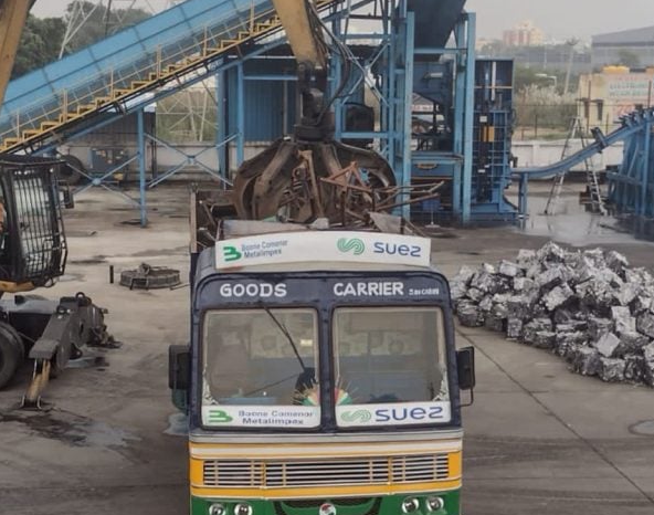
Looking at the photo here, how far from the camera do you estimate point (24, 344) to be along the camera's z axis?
14507 millimetres

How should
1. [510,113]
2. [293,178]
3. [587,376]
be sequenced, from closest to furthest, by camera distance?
[293,178]
[587,376]
[510,113]

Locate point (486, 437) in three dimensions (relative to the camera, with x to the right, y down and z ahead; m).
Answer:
(2.03, 2.28, 12.48)

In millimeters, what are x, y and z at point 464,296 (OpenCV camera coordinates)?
(2681, 765, 19152)

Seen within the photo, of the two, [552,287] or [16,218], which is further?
[552,287]

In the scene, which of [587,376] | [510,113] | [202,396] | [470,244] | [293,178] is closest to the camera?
[202,396]

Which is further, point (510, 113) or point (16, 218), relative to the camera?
point (510, 113)

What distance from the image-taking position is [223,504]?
7.21 meters

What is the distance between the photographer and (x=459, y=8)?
30.5 metres

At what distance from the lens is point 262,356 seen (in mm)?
7529

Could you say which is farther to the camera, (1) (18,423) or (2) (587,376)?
(2) (587,376)

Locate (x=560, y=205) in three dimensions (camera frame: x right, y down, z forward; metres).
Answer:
(9.18, -2.06, 38.66)

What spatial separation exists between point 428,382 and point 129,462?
16.6 ft

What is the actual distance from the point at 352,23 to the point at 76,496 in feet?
118

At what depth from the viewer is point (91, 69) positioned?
28.8m

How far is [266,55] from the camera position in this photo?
3237 centimetres

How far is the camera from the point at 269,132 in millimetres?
38646

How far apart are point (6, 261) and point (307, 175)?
16.6 ft

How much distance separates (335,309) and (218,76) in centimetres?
2723

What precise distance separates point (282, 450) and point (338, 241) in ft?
5.53

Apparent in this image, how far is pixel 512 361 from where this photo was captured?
16169mm

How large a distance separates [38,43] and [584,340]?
48.2 metres

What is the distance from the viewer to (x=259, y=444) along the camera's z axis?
7176 millimetres
